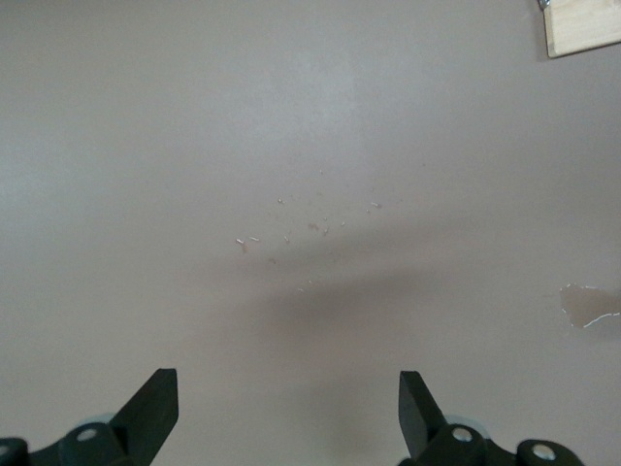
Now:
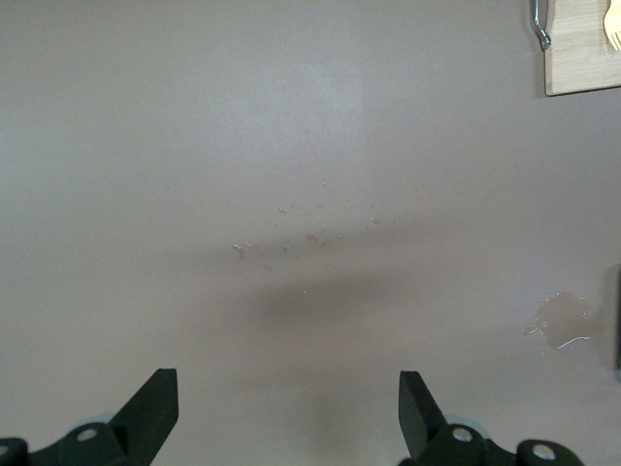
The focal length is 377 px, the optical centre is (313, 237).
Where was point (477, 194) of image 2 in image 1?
[483, 169]
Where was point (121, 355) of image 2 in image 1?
[135, 357]
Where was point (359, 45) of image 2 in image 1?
[346, 25]
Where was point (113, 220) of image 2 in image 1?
[117, 224]
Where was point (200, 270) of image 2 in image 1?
[204, 267]
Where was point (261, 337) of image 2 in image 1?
[270, 331]
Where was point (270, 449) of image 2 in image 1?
[288, 445]
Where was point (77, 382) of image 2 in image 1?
[95, 385]
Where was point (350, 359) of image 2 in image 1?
[363, 349]
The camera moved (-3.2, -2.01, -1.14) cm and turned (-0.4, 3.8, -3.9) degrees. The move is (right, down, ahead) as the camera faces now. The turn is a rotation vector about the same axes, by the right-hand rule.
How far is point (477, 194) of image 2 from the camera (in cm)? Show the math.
Match in image 1: (483, 169)
Lens distortion: small
Corrected for the turn = (483, 169) rotated by (0.4, -3.8, 3.9) degrees = (458, 179)
Shift in x = 458 - 477 = -19 px
Pixels from centre = 458 - 313 = 145 px
Depth = (focal length × move right - pixels from centre × move ahead) / shift = (377 × (-3.2) - 145 × (-1.14)) / (-19) = (-1206.4 - (-165.3)) / (-19) = -1041.1 / (-19) = 54.8 cm
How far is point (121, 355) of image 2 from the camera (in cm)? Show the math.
Match in image 1: (135, 357)
Lens distortion: small
Corrected for the turn = (135, 357) rotated by (0.4, -3.8, 3.9) degrees = (96, 345)
Shift in x = 96 - 121 = -25 px
Pixels from centre = 96 - 313 = -217 px
Depth = (focal length × move right - pixels from centre × move ahead) / shift = (377 × (-3.2) - (-217) × (-1.14)) / (-25) = (-1206.4 - 247.38) / (-25) = -1453.78 / (-25) = 58.2 cm
